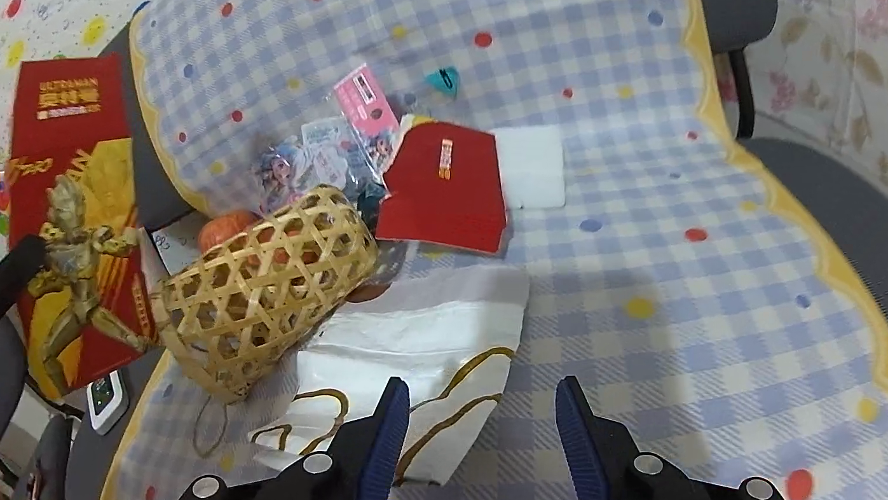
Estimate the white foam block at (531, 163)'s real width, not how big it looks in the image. approx. 47mm
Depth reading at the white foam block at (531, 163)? approx. 281mm
